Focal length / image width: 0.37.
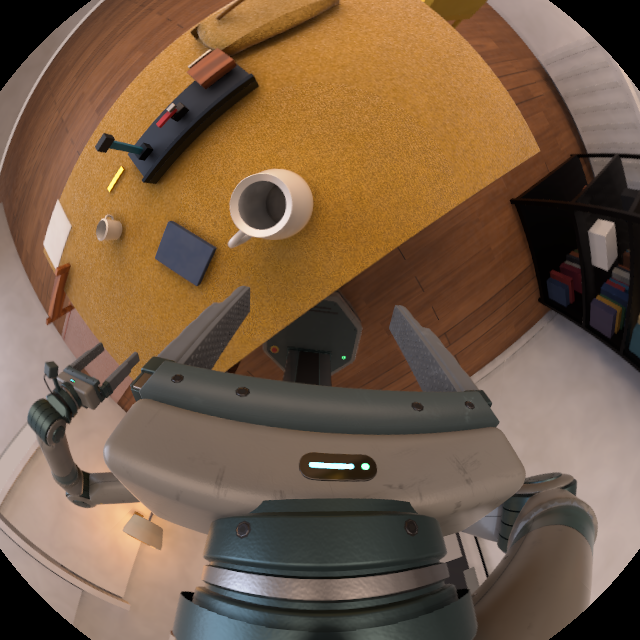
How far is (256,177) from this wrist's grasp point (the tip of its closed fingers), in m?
0.283

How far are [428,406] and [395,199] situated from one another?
0.623m

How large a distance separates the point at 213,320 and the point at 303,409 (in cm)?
9.2

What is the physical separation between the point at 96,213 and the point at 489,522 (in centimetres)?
128.9

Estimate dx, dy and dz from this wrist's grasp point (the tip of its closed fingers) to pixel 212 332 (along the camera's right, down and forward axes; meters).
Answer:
(-0.063, 0.018, -0.084)

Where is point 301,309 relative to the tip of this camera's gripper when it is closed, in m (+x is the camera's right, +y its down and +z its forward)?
(-0.056, -0.020, 0.483)

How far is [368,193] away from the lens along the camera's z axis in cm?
55.5

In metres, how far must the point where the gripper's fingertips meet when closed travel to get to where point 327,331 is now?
1.088

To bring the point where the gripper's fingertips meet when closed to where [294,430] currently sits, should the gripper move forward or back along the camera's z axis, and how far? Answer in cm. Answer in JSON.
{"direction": "back", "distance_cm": 14.8}

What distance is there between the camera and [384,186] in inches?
21.45

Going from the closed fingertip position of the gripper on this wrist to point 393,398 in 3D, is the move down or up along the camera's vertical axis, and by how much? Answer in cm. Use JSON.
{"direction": "down", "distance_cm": 3.8}

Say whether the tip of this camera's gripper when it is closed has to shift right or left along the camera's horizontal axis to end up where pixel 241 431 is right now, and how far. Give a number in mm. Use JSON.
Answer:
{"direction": "left", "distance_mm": 23}

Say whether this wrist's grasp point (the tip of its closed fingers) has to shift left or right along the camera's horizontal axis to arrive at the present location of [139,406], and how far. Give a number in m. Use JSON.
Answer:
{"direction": "left", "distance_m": 0.055}

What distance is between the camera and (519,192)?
3.690ft

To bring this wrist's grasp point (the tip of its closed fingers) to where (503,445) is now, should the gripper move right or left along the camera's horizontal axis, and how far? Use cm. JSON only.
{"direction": "right", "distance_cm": 5.9}

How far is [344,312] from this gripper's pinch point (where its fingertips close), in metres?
1.048

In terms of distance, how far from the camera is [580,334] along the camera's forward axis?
1113 mm

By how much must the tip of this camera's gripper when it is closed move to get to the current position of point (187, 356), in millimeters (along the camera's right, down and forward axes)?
(-64, 28, -110)

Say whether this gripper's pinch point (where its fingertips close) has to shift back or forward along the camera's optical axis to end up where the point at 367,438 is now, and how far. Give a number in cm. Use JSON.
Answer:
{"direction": "back", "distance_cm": 14.9}

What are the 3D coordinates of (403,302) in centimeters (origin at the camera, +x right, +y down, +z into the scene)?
(55.2, -11.6, 149.8)
